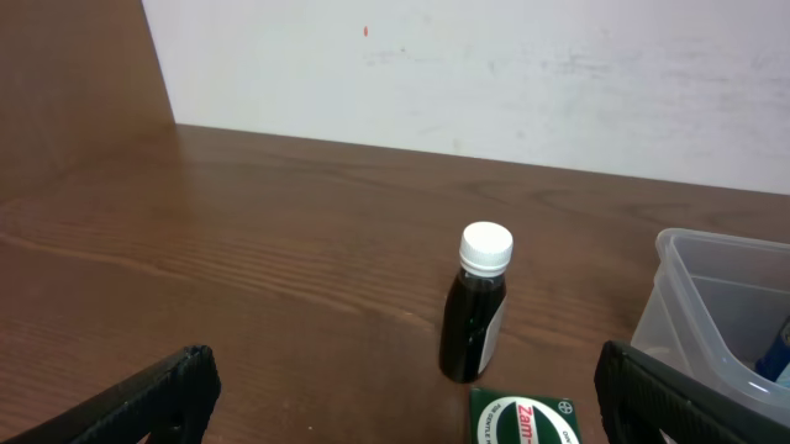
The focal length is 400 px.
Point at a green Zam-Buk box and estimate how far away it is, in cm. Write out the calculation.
Location: (511, 419)
Endpoints: (469, 416), (574, 416)
Apparent size = 574 - 469 = 105 px
Physical size: about 6.2 cm
Distance = focal length * physical size / apparent size = 400 * 6.2 / 105 = 23.6 cm
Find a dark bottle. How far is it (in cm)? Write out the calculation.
Location: (475, 297)
Endpoints: (449, 296), (503, 309)
Apparent size = sqrt((503 - 449)^2 + (309 - 296)^2) = 56 px
Physical size: about 3.4 cm
Distance = focal length * physical size / apparent size = 400 * 3.4 / 56 = 24.3 cm
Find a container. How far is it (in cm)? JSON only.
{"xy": [686, 331], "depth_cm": 21.0}
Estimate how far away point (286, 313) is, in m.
0.331
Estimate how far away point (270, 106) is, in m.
0.649
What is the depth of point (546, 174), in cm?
56.7
